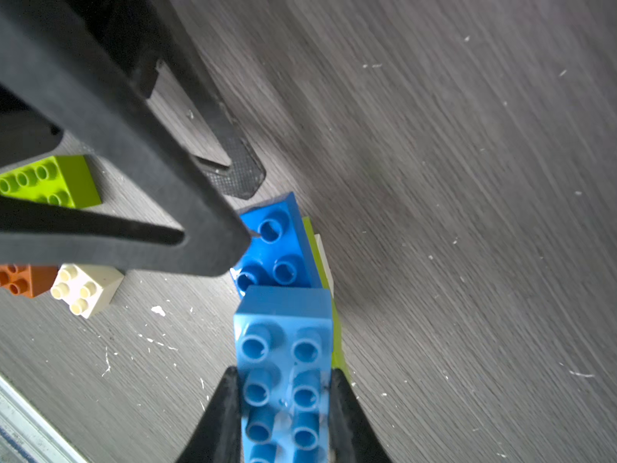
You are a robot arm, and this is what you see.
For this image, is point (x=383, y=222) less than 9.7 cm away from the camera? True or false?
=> false
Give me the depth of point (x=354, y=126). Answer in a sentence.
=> The depth is 13.8 cm.
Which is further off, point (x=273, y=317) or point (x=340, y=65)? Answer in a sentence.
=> The more distant is point (x=340, y=65).
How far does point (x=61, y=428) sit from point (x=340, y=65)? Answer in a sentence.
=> I'd say 38.3 cm.
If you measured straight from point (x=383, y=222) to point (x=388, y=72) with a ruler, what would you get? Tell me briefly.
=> Roughly 7.1 cm in a straight line.
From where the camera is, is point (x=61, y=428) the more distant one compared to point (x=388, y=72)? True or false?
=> true
